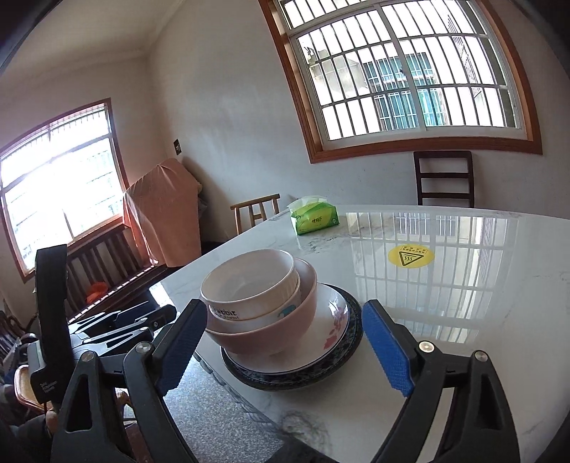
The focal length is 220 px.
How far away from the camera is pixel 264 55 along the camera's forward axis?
1160 mm

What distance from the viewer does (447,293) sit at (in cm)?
25.8

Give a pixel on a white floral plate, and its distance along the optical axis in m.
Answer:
(331,321), 0.265 m

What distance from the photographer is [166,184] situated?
2.035m

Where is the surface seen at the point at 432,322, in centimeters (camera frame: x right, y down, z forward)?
(19.5, 10.6, 22.6)

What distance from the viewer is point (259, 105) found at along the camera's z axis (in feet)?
4.619

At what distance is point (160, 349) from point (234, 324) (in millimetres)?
140

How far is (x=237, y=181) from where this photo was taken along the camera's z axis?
6.302 ft

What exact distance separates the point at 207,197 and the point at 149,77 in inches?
85.24

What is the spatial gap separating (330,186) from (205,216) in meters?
1.687

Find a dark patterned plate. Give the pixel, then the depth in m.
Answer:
[342,360], 0.200 m

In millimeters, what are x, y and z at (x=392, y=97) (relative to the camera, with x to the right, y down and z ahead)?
(671, -893, 1021)

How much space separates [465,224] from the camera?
413mm

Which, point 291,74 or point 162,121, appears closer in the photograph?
point 291,74

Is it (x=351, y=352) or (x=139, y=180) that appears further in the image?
(x=139, y=180)

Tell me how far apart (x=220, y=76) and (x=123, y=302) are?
2308 millimetres

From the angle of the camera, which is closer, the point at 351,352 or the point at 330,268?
the point at 351,352

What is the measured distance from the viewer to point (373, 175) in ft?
3.799

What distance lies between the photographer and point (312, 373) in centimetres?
19.1
